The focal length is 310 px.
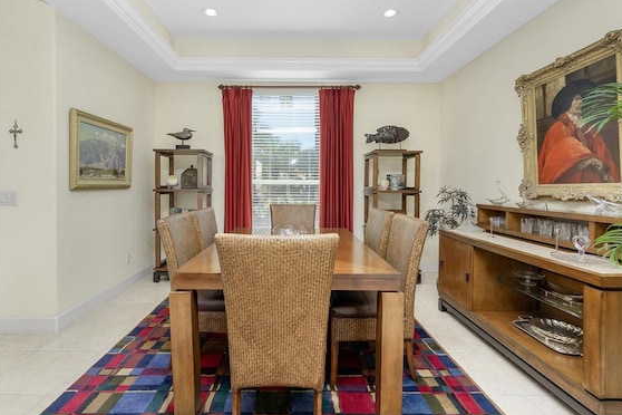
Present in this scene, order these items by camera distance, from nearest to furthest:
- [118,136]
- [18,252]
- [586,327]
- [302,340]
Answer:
[302,340] < [586,327] < [18,252] < [118,136]

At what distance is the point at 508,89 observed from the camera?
10.00 feet

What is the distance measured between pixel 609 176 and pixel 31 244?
4.12 metres

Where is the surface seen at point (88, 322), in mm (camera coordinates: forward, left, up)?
(2613, 1897, -981)

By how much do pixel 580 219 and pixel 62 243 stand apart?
3.72 meters

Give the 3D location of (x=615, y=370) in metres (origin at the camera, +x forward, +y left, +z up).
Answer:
(1.52, -1.37, -0.74)

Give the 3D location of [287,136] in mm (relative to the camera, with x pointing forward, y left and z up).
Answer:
(4316, 340, 982)

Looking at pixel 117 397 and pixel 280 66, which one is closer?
pixel 117 397

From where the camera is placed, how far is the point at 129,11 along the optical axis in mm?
2565

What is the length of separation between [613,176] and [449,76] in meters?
2.53

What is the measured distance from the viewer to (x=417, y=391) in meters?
1.87

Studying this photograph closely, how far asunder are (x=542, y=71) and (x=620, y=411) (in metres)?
2.28

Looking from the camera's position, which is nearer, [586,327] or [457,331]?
[586,327]

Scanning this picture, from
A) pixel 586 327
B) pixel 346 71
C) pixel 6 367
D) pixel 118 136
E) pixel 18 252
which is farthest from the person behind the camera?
pixel 346 71

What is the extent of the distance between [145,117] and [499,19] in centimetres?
393

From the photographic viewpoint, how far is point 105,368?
197 centimetres

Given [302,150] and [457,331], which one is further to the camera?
[302,150]

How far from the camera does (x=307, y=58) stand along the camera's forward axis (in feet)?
12.1

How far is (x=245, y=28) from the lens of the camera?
136 inches

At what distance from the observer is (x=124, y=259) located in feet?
11.4

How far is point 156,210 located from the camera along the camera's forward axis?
3820 mm

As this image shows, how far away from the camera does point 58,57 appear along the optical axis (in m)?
2.39

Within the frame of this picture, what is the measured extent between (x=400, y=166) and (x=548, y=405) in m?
3.06
